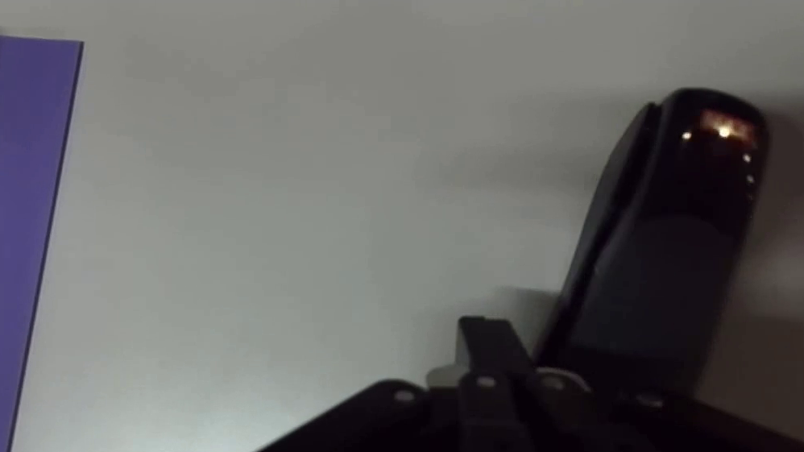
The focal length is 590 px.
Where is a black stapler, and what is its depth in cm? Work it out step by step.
Location: (630, 329)
Edges: (610, 385), (717, 92)
Span in the image = √((717 − 610)² + (385 − 92)²) = 312 px
True span ≈ 9.6 cm
Distance from the camera = focal length × true span / span in the image = 590 × 9.6 / 312 = 18.2 cm
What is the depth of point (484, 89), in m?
0.233
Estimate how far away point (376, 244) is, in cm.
23.3
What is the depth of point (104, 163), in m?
0.251
